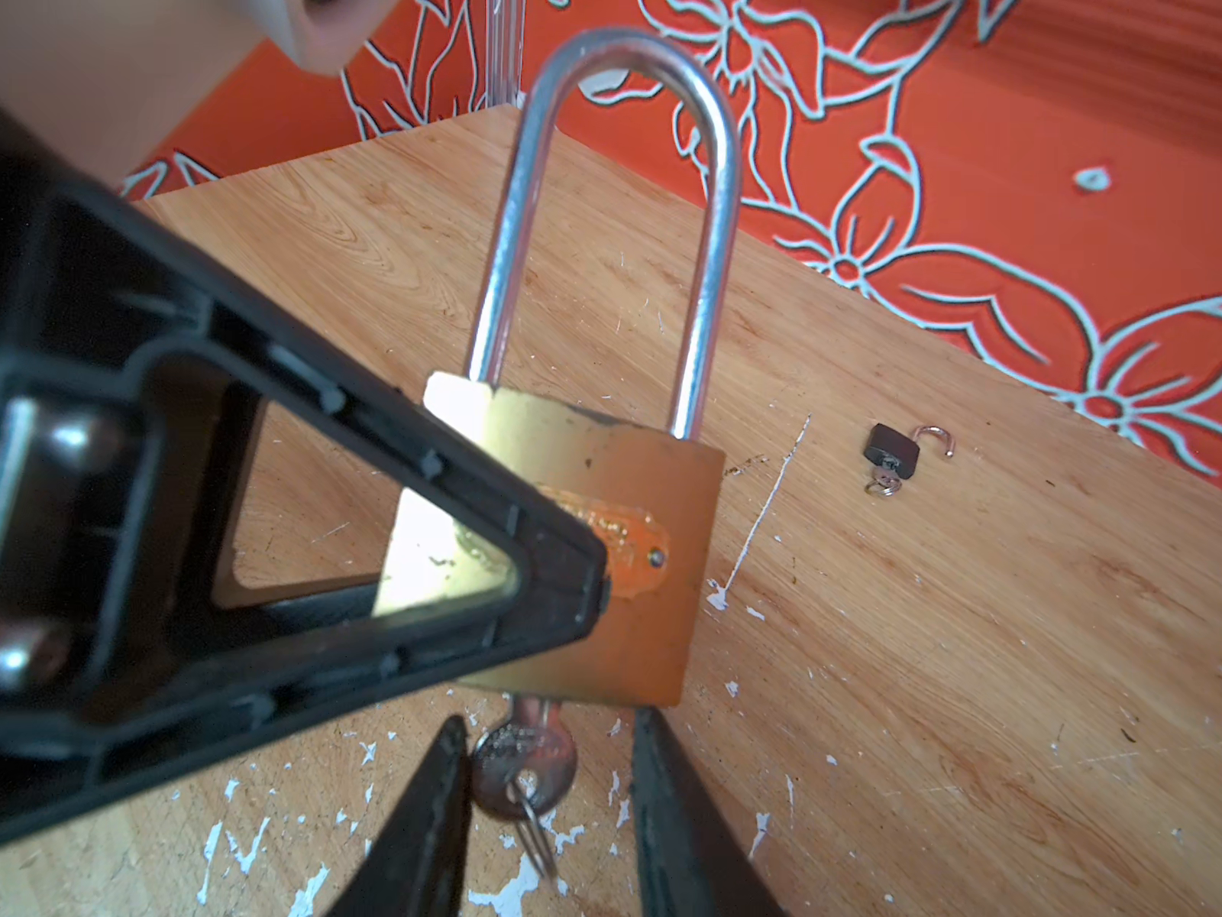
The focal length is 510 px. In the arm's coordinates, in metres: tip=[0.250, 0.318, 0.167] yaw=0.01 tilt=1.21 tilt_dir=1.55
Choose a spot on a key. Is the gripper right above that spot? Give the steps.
Key: at (525, 763)
Going straight down, the gripper lands at: (546, 735)
Gap right in the picture ≈ -0.004 m
Gap up in the picture ≈ -0.004 m
Picture right, in the arm's axes = (cos(yaw), sin(yaw)) = (cos(0.01), sin(0.01)) = (1.000, 0.010)
Picture up, in the arm's axes = (-sin(yaw), cos(yaw)) = (-0.010, 1.000)
Move = gap right × picture right + gap up × picture up = -0.004 × (1.000, 0.010) + (-0.004) × (-0.010, 1.000) = (-0.004, -0.004) m
Target = tip + move = (0.250, 0.318) + (-0.004, -0.004) = (0.246, 0.314) m
Distance to move = √((-0.004)² + (-0.004)²) = 0.006 m
Lined up (within 0.02 m)? 0.006 < 0.02, so yes
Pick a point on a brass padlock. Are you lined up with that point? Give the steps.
Brass padlock: at (637, 627)
Going straight down, the gripper lands at: (546, 735)
Gap right in the picture ≈ 0.015 m
Gap up in the picture ≈ 0.012 m
Picture right, in the arm's axes = (cos(yaw), sin(yaw)) = (cos(0.01), sin(0.01)) = (1.000, 0.010)
Picture up, in the arm's axes = (-sin(yaw), cos(yaw)) = (-0.010, 1.000)
Move = gap right × picture right + gap up × picture up = 0.015 × (1.000, 0.010) + 0.012 × (-0.010, 1.000) = (0.015, 0.012) m
Target = tip + move = (0.250, 0.318) + (0.015, 0.012) = (0.265, 0.330) m
Distance to move = √(0.015² + 0.012²) = 0.019 m
Lined up (within 0.02 m)? 0.019 < 0.02, so yes
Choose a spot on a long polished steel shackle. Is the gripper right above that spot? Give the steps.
Long polished steel shackle: at (706, 277)
Going straight down, the gripper lands at: (546, 735)
Gap right in the picture ≈ 0.027 m
Gap up in the picture ≈ 0.063 m
Picture right, in the arm's axes = (cos(yaw), sin(yaw)) = (cos(0.01), sin(0.01)) = (1.000, 0.010)
Picture up, in the arm's axes = (-sin(yaw), cos(yaw)) = (-0.010, 1.000)
Move = gap right × picture right + gap up × picture up = 0.027 × (1.000, 0.010) + 0.063 × (-0.010, 1.000) = (0.026, 0.063) m
Target = tip + move = (0.250, 0.318) + (0.026, 0.063) = (0.276, 0.381) m
Distance to move = √(0.026² + 0.063²) = 0.068 m
Lined up (within 0.02 m)? 0.068 ≥ 0.02, so no
